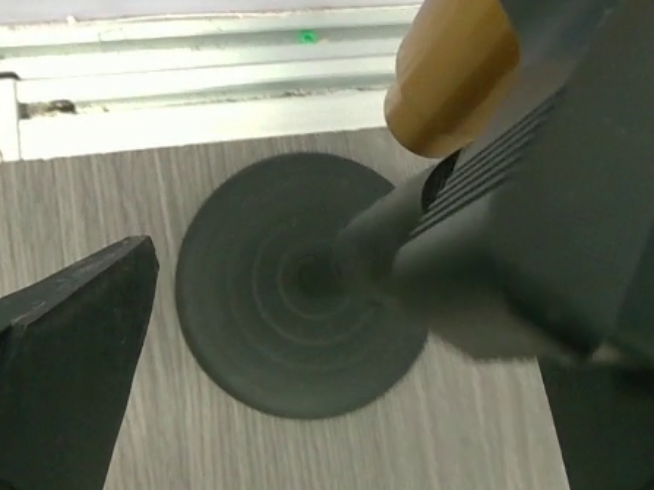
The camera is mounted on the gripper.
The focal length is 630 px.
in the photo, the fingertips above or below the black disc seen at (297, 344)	above
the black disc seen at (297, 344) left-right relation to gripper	left
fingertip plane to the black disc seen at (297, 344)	1 inch
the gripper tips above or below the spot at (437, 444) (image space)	above
